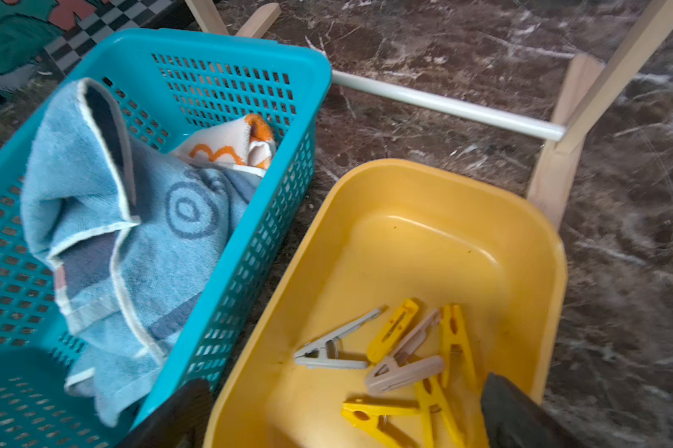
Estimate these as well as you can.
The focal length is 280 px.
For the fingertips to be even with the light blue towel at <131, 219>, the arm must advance 113 millimetres.
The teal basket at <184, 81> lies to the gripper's left.
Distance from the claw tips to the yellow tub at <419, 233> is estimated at 178 millimetres.
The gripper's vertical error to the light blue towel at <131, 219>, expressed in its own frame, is 8 millimetres up.
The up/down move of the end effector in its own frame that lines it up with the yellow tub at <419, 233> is 26 millimetres down.
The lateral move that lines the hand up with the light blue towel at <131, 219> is 146 millimetres to the left.
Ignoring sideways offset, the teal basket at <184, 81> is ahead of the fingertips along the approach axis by 259 millimetres.
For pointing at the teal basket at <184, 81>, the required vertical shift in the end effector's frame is up.
